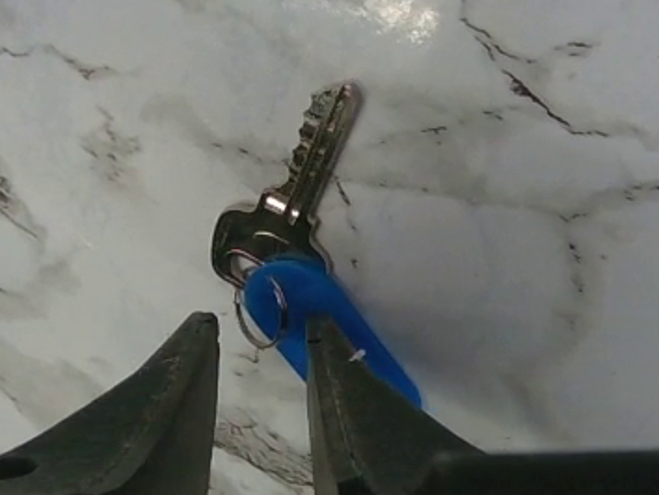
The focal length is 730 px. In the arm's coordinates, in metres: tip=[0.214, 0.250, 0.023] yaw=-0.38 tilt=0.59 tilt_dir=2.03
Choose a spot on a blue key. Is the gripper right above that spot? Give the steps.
Blue key: pixel (311, 293)
Where the gripper would land: (272, 315)
Offset right in the picture ≈ 0.009 m
Offset up in the picture ≈ 0.008 m
Picture right, in the arm's axes = (cos(yaw), sin(yaw)) = (cos(-0.38), sin(-0.38)) = (0.929, -0.371)
Picture up, in the arm's axes = (-sin(yaw), cos(yaw)) = (0.371, 0.929)
Move = offset right × picture right + offset up × picture up = 0.009 × (0.929, -0.371) + 0.008 × (0.371, 0.929) = (0.011, 0.004) m
Goal = tip + move = (0.214, 0.250) + (0.011, 0.004) = (0.225, 0.254) m
Length of the move = √(0.011² + 0.004²) = 0.012 m
Lined up (within 0.02 m)? 0.012 < 0.02, so yes
